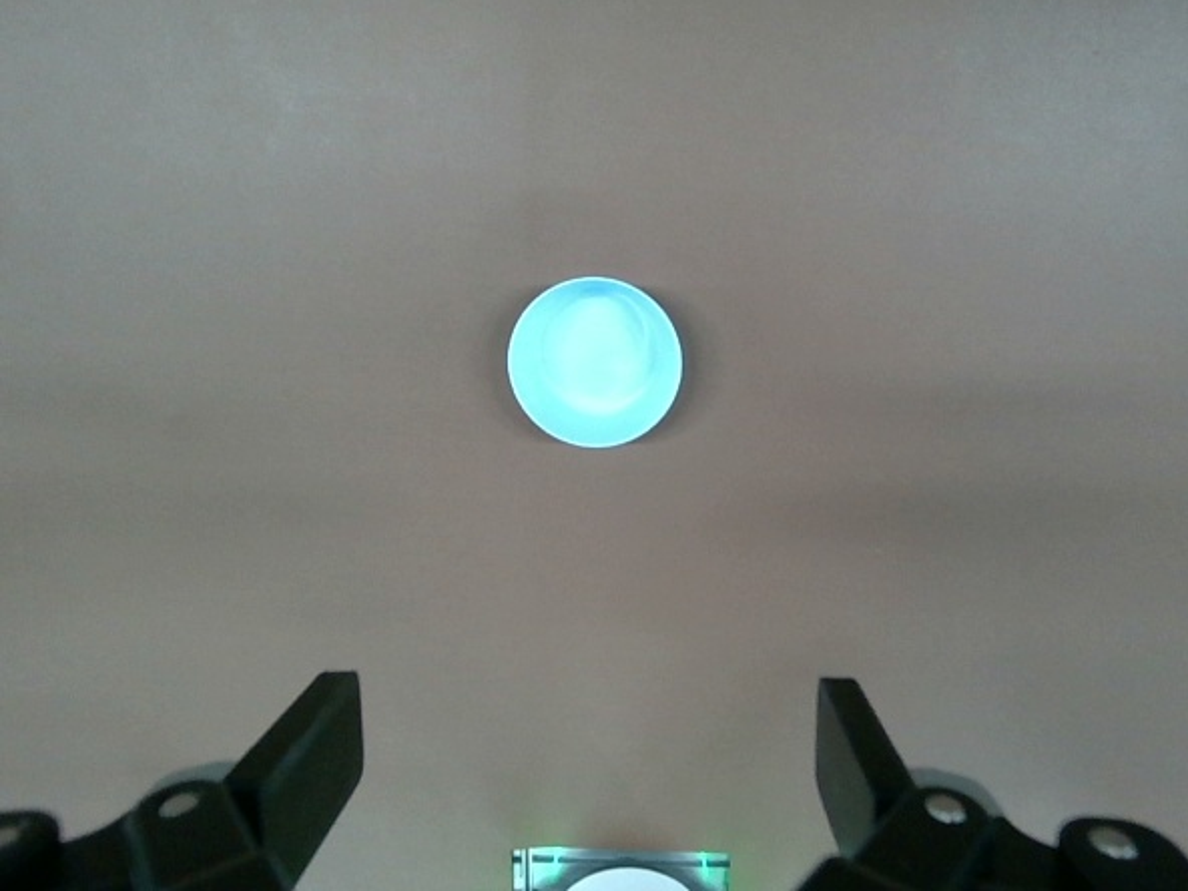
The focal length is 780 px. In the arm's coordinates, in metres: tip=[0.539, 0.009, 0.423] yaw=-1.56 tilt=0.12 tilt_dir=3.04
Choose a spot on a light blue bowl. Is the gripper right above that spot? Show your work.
Light blue bowl: at (595, 354)
Where the gripper would land: (633, 359)
Offset right in the image: about -0.029 m
Offset up in the image: about 0.004 m
Image right, in the arm's axes = (cos(yaw), sin(yaw)) = (cos(-1.56), sin(-1.56)) = (0.011, -1.000)
Image up, in the arm's axes = (-sin(yaw), cos(yaw)) = (1.000, 0.011)
Move = offset right * image right + offset up * image up = -0.029 * (0.011, -1.000) + 0.004 * (1.000, 0.011) = (0.004, 0.029) m
New position = tip + move = (0.539, 0.009) + (0.004, 0.029) = (0.543, 0.038) m
Length of the move = sqrt(0.004^2 + 0.029^2) = 0.029 m
Lined up (within 0.02 m)? 0.029 >= 0.02, so no
